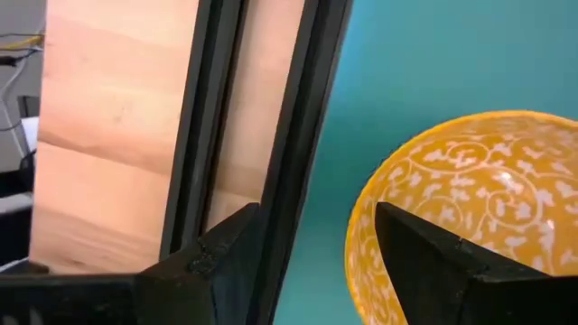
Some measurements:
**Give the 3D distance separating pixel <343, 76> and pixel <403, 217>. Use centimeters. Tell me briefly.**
Between pixel <343, 76> and pixel <403, 217>, the distance is 11.3 cm.

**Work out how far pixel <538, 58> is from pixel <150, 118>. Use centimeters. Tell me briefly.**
Between pixel <538, 58> and pixel <150, 118>, the distance is 22.8 cm.

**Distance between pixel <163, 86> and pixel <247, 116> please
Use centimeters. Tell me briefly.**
Pixel <247, 116> lies at a distance from pixel <163, 86> of about 5.1 cm.

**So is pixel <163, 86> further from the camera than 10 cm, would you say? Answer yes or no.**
yes

